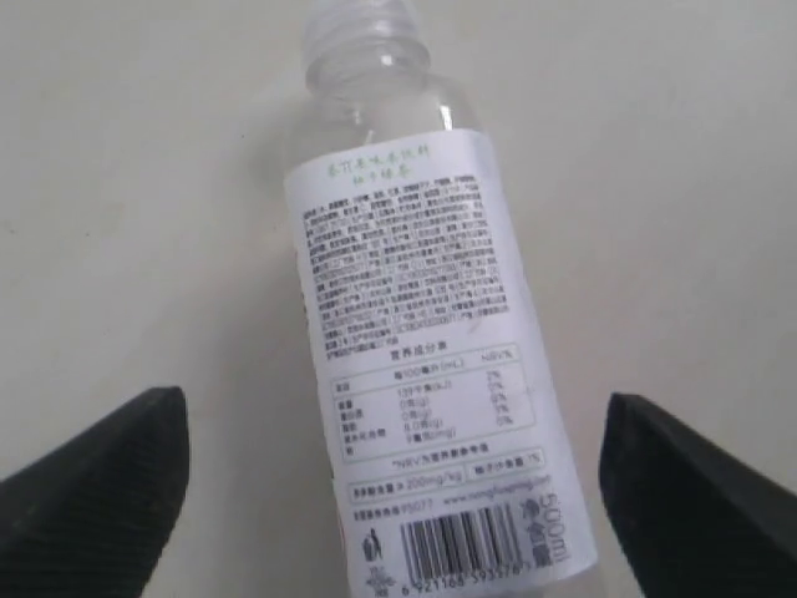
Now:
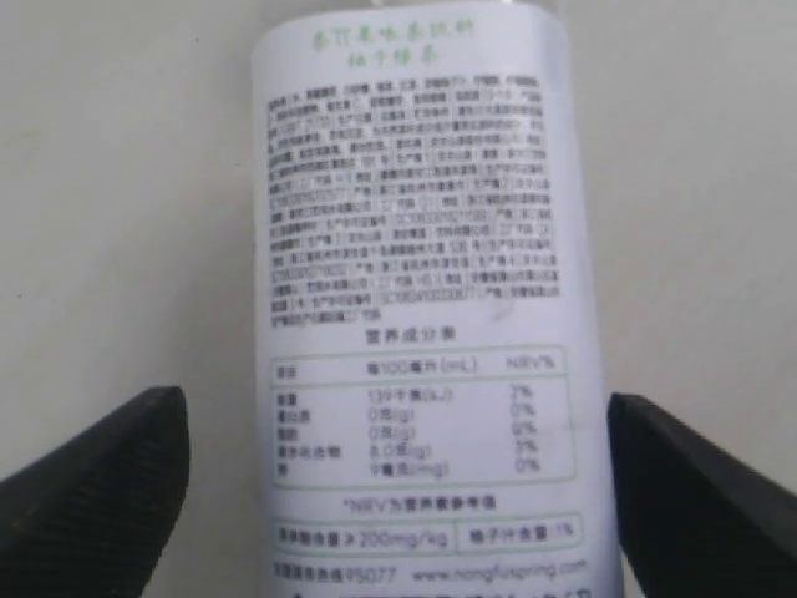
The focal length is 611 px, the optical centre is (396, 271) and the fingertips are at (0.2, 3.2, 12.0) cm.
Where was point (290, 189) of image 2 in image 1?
[327, 268]
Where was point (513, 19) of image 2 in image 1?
[453, 140]
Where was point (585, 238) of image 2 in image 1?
[523, 274]
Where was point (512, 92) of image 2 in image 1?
[459, 187]
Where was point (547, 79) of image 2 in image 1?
[480, 174]
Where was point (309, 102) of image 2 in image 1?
[331, 211]
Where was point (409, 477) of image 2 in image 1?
[431, 440]
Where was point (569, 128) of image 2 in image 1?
[500, 201]
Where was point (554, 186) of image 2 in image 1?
[495, 241]
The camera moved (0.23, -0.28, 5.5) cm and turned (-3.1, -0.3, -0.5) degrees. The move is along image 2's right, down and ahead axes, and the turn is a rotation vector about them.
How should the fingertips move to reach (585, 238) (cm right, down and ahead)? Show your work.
Same point in image 1: (523, 274)
Lens distortion: small
Without the rotation = (523, 274) rotated by (3.1, 0.3, 0.5) degrees = (527, 242)
Shift in x = 527 − 585 = -58 px
Pixels from centre = 527 − 396 = 131 px
Depth = (focal length × move right − pixels from centre × move ahead) ÷ shift = (611 × 0.23 − 131 × 5.5) ÷ (-58) = (140.53 − 720.5) ÷ (-58) = -579.97 ÷ (-58) = 10.0 cm
Right of the camera = (x − centre x) × depth ÷ focal length = (585 − 396) × 10.0 ÷ 611 = 3.1 cm
Down from the camera = (y − centre y) × depth ÷ focal length = (238 − 271) × 10.0 ÷ 611 = -0.5 cm
From the fingertips = (right, down, depth) − fingertips = (3.1, -0.5, 10.0) − (0.2, 3.2, 12.0) = (2.9, -3.7, -2.0) cm
Would closing now pinch that exact spot? no
